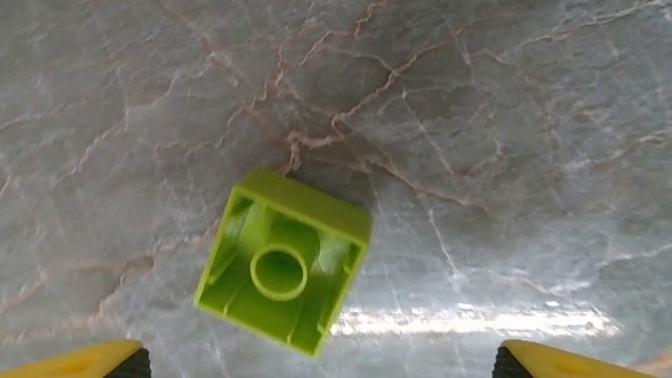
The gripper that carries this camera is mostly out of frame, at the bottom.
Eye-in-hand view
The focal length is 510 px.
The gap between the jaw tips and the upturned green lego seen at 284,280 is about 0.03 m.
